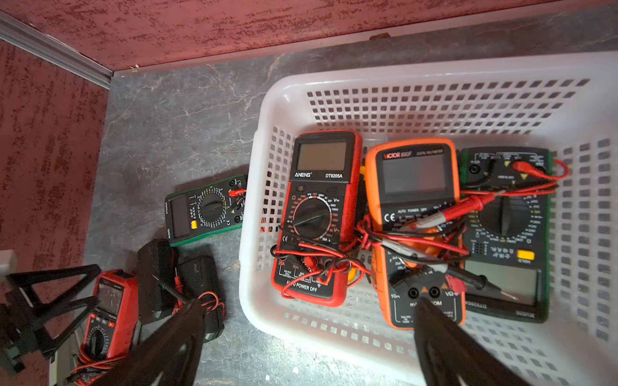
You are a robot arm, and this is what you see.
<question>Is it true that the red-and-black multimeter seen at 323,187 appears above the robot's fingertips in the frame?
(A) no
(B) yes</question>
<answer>(B)</answer>
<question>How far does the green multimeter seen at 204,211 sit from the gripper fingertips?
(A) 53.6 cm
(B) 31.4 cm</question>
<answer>(B)</answer>
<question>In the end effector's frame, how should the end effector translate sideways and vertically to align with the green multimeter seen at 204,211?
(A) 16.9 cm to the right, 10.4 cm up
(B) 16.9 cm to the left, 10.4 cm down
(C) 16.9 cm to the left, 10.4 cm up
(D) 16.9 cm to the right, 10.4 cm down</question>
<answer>(B)</answer>
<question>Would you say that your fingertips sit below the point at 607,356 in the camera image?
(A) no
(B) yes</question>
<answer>(A)</answer>
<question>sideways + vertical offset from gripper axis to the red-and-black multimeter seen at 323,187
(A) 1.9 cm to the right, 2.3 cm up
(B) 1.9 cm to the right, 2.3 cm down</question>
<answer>(B)</answer>
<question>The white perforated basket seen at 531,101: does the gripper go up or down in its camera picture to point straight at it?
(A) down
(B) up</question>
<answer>(B)</answer>
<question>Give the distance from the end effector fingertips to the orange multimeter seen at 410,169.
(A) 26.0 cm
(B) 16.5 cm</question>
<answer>(B)</answer>
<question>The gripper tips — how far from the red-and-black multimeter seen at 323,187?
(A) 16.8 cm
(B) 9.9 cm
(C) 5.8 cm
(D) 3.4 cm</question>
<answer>(A)</answer>
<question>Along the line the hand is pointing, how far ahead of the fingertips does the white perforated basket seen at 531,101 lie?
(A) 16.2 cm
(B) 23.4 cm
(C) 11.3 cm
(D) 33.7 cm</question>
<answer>(A)</answer>
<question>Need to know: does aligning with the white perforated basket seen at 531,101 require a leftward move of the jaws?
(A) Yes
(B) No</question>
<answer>(B)</answer>
